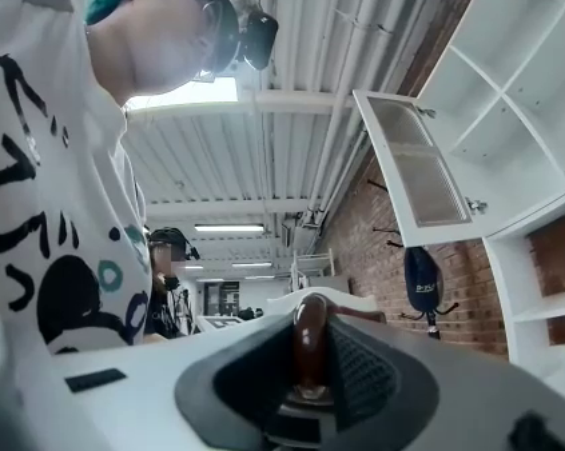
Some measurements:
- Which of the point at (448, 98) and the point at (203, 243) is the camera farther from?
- The point at (203, 243).
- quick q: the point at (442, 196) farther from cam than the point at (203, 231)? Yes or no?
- No.
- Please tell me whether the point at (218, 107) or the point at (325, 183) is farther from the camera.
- The point at (325, 183).
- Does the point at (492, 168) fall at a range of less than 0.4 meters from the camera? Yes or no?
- No.
